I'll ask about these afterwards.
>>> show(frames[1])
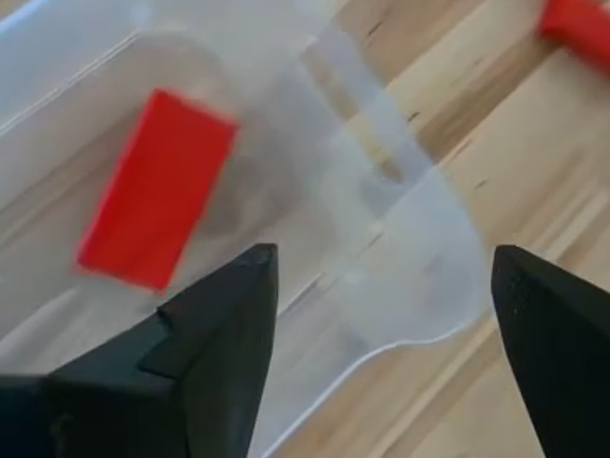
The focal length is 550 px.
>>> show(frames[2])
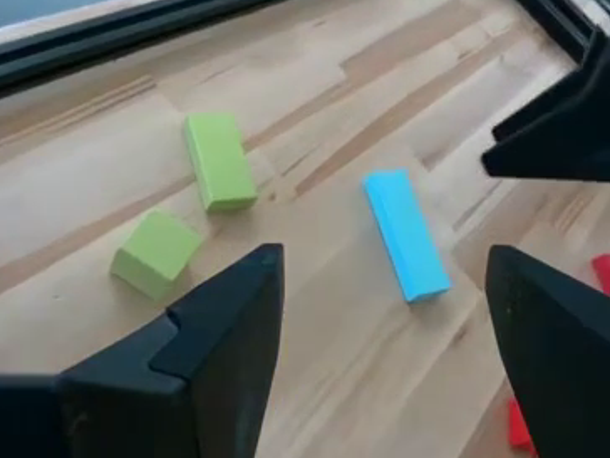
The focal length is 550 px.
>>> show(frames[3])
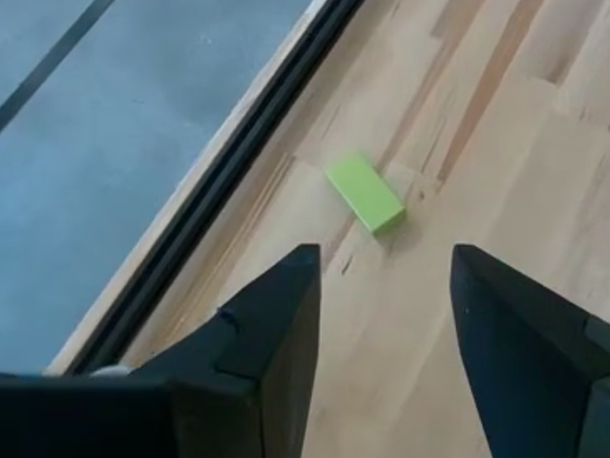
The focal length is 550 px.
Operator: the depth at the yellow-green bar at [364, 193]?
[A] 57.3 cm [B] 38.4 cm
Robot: B
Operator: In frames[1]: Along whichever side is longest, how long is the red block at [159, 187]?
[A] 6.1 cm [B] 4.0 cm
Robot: A
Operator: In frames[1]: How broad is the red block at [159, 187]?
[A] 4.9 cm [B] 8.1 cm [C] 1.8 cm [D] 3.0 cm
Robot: D
